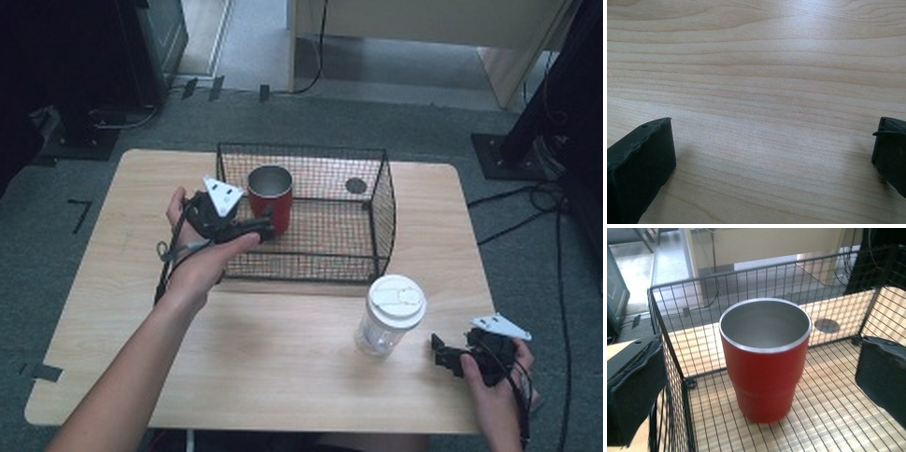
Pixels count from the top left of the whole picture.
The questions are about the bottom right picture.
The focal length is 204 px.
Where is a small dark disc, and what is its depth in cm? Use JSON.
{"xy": [827, 325], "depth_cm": 40.8}
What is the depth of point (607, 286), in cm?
140.6
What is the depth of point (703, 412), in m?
0.28
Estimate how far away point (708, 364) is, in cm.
34.1
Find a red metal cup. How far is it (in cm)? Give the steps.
Position in the image: (761, 340)
Opposite edges: (765, 298), (765, 423)
Span in the image = 423 - 298 = 125 px
True span ≈ 14.7 cm
Distance from the camera = focal length · true span / span in the image = 204 · 14.7 / 125 = 24.0 cm
